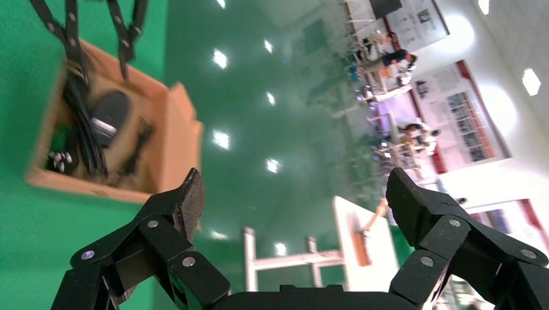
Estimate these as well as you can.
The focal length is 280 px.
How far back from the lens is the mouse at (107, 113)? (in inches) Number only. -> 18.5
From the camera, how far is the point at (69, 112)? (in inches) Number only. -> 17.2
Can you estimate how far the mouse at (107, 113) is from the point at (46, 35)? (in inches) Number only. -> 5.8
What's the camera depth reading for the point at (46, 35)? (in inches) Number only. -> 17.4
